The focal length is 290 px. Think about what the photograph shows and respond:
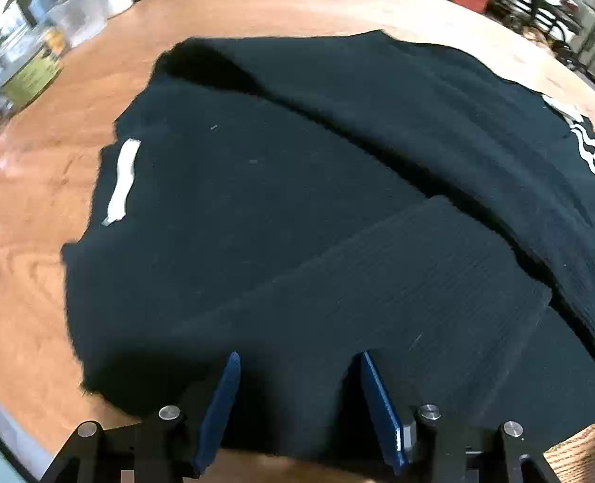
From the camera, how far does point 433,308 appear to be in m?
0.107

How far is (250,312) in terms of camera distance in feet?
0.362

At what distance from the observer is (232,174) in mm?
141

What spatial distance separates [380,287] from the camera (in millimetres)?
112

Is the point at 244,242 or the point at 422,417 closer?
the point at 422,417

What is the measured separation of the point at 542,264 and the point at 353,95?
0.482 feet

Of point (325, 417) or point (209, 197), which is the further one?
point (209, 197)

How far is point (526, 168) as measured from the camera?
14.1cm

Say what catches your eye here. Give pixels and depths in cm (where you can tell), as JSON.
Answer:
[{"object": "round wooden table", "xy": [35, 213]}, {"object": "white label", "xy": [121, 180], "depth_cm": 14.3}, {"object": "black garment", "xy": [302, 204], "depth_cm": 13.3}]

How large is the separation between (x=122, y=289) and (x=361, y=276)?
0.108 meters

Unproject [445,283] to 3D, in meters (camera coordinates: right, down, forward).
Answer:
(0.063, 0.016, 0.112)

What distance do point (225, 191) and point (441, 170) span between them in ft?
0.358

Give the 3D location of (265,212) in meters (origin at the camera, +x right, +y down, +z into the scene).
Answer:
(-0.014, -0.013, 0.132)

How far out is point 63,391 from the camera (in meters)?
0.103

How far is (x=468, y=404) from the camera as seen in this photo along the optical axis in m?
0.088

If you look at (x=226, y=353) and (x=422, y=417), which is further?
(x=226, y=353)

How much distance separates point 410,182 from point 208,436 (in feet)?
0.461

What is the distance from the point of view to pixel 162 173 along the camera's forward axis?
14.2 cm
